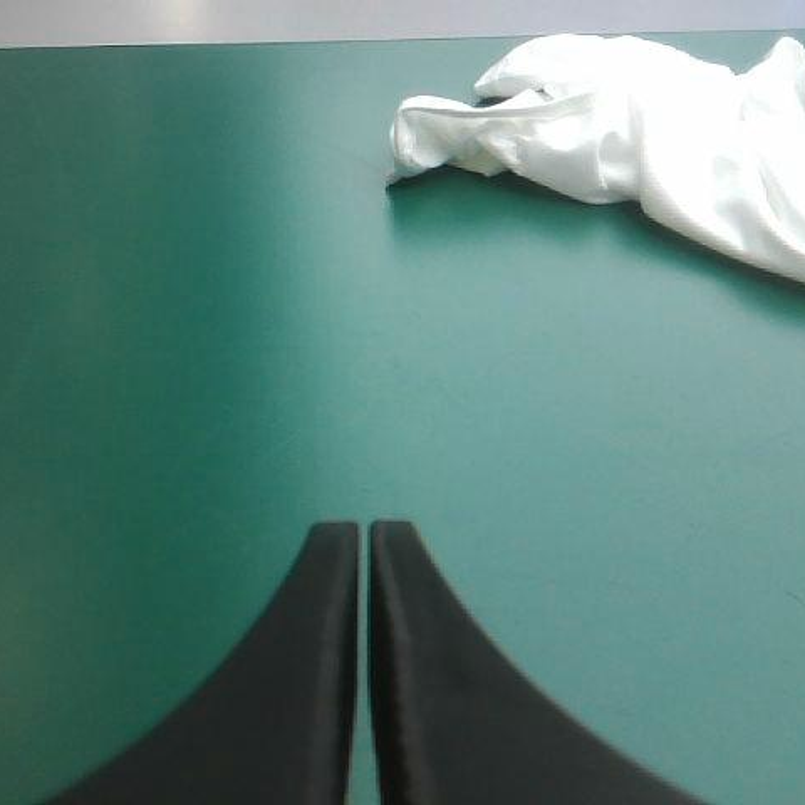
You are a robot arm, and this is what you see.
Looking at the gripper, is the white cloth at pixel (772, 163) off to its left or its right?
Right.
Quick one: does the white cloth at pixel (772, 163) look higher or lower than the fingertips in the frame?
Higher.
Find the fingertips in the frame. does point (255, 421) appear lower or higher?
Higher.
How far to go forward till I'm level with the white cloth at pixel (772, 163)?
Approximately 37.8 cm.
